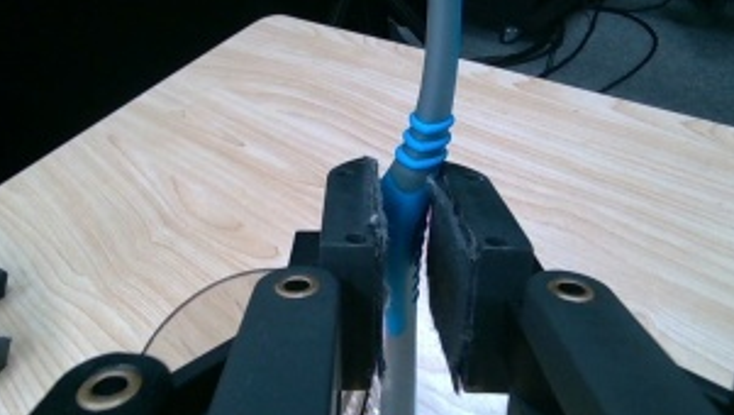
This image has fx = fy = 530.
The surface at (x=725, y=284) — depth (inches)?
It's 10.3 in away.
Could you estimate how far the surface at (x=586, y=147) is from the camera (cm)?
Maybe 34.8 cm.
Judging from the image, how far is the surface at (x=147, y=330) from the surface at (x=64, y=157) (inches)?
Best guess: 9.7 in.
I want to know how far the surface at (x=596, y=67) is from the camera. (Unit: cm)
It's 154.2 cm away.
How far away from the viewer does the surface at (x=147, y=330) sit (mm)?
Around 318 mm.
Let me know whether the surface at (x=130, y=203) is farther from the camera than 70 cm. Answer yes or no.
No.
